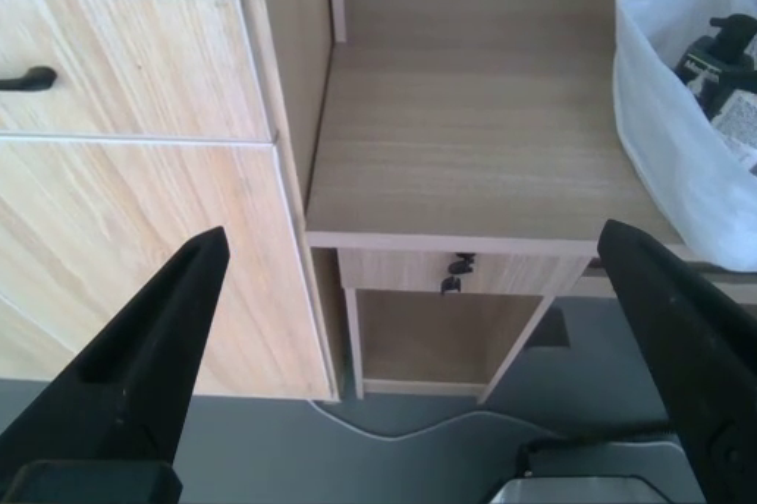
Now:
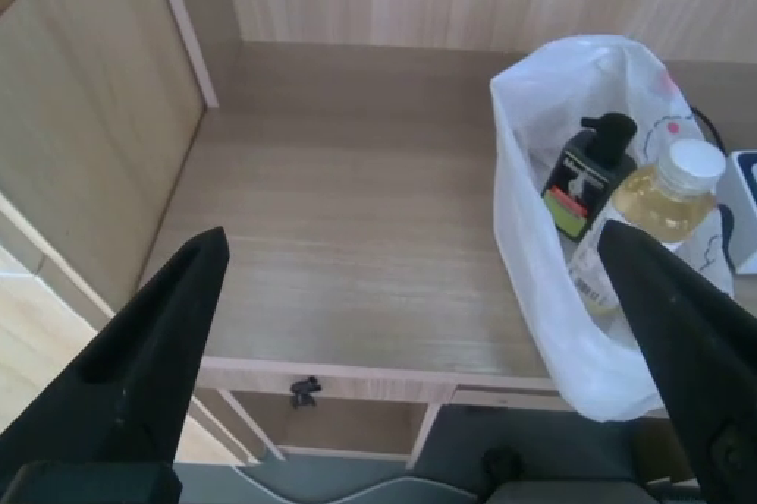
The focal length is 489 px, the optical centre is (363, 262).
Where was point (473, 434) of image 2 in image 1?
[536, 371]
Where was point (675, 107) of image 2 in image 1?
out of view
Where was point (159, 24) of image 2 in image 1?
out of view
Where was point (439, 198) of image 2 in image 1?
[558, 110]
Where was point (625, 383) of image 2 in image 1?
out of view
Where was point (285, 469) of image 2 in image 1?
[363, 407]
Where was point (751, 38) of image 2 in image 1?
out of view
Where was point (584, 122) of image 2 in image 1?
[713, 22]
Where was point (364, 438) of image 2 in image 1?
[443, 371]
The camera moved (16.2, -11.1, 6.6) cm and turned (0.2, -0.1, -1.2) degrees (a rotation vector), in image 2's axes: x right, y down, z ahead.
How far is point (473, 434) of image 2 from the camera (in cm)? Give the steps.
In image 1: (536, 371)
Lens distortion: small
Corrected for the turn = (536, 371) rotated by (-0.2, 0.1, 1.2) degrees = (535, 376)
Parallax in x = 535 - 473 = 62 px
Pixels from centre = 535 - 363 = 172 px
Depth = (focal length · move right - pixels from centre · move ahead) / parallax = (489 · 16.2 - 172 · 6.6) / 62 = (7921.8 - 1135.2) / 62 = 6786.6 / 62 = 109.5 cm
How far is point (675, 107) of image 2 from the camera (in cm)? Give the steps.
In image 1: out of view, so can't triangulate
Depth by eye ≈ 45.0 cm
